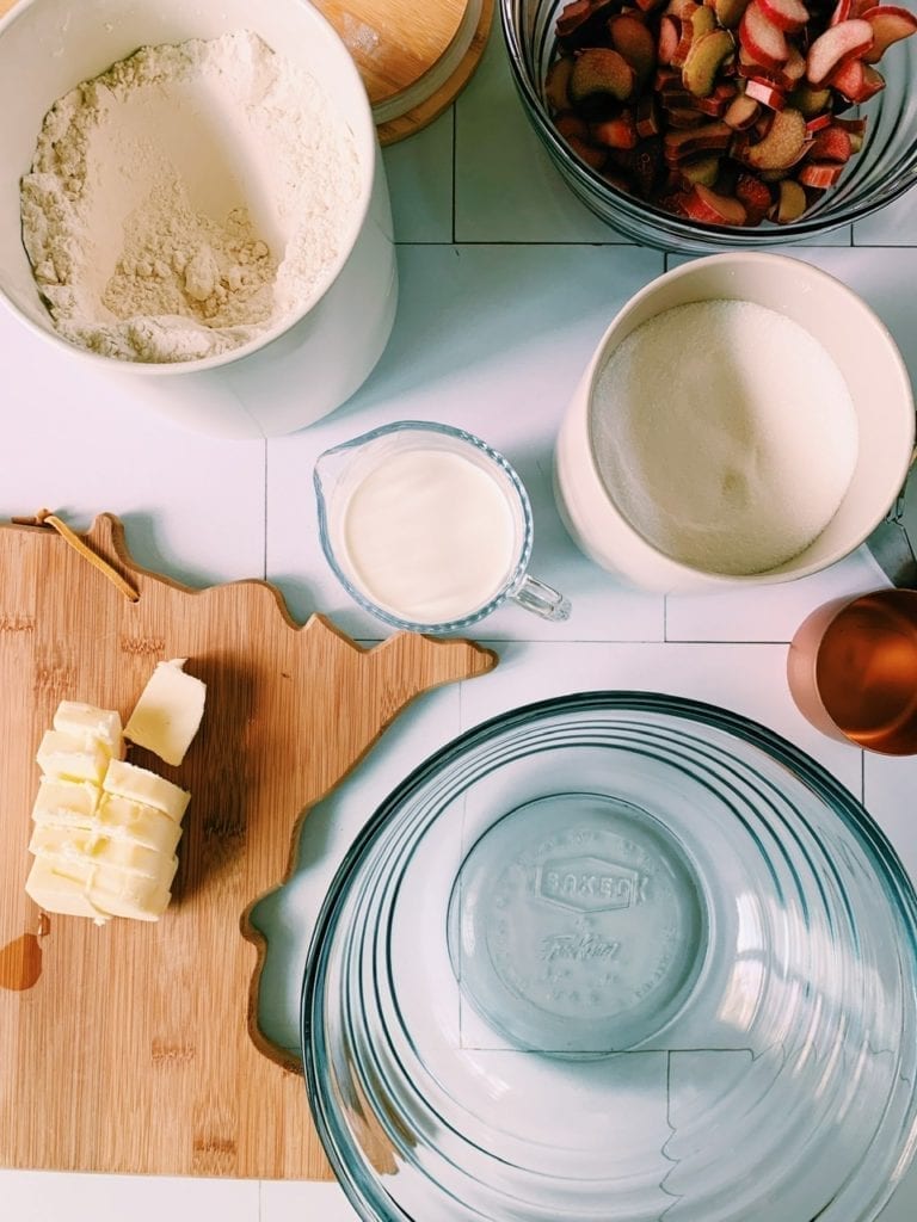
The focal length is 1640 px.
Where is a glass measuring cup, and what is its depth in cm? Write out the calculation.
Pixel: (429, 528)
Opposite edges: (321, 455), (564, 618)
Apparent span = sqrt((564 - 321)**2 + (618 - 455)**2) = 293 px
True span ~ 13.0 cm
Depth = focal length * true span / apparent span = 1640 * 13.0 / 293 = 72.8 cm
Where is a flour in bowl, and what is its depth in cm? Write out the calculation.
Pixel: (188, 199)
Opposite edges: (48, 304), (324, 94)
Apparent span = sqrt((324 - 48)**2 + (304 - 94)**2) = 347 px
True span ~ 14.0 cm
Depth = focal length * true span / apparent span = 1640 * 14.0 / 347 = 66.2 cm
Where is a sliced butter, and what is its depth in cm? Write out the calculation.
Pixel: (99, 851)
Opposite edges: (32, 835), (172, 868)
Apparent span = sqrt((172 - 32)**2 + (868 - 835)**2) = 144 px
True span ~ 6.2 cm
Depth = focal length * true span / apparent span = 1640 * 6.2 / 144 = 70.6 cm
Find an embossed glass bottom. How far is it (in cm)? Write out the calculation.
Pixel: (576, 925)
Opposite edges: (573, 1053), (578, 794)
Apparent span = sqrt((578 - 573)**2 + (1053 - 794)**2) = 259 px
True span ~ 11.5 cm
Depth = focal length * true span / apparent span = 1640 * 11.5 / 259 = 72.8 cm
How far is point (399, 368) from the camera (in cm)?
76.0
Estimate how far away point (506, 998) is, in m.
0.730
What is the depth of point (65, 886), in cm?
71.1
